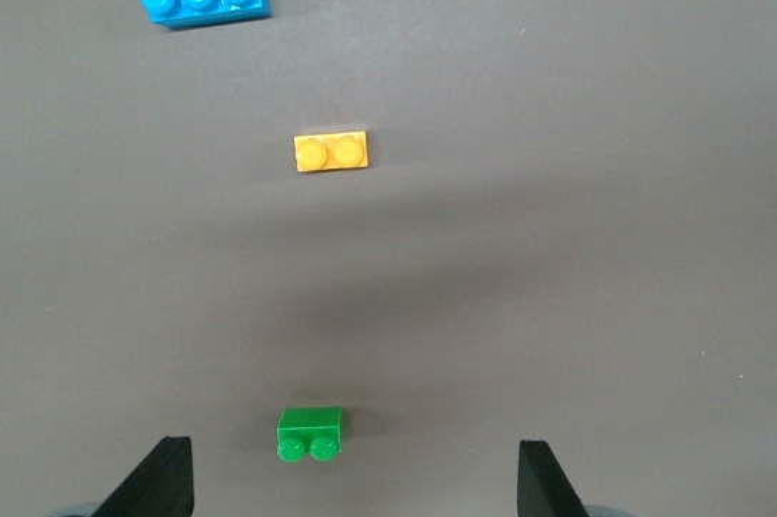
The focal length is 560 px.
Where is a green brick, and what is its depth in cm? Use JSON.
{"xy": [310, 433], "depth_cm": 55.1}
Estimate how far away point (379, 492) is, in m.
0.615
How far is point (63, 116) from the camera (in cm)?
50.5
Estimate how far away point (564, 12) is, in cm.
49.5
